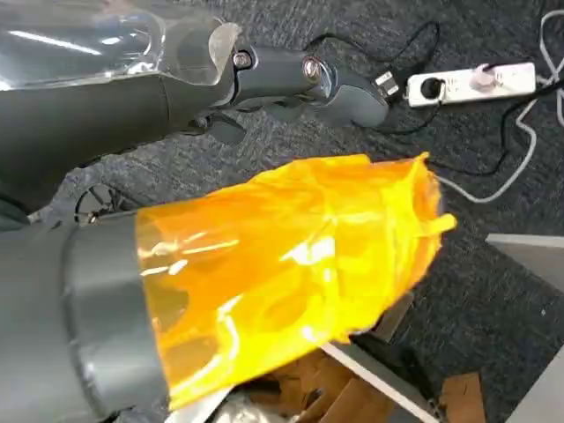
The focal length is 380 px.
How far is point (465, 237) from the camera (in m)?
0.660
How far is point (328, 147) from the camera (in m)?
0.640
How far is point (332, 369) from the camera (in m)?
0.625
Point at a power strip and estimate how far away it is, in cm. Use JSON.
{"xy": [476, 84], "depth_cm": 60.2}
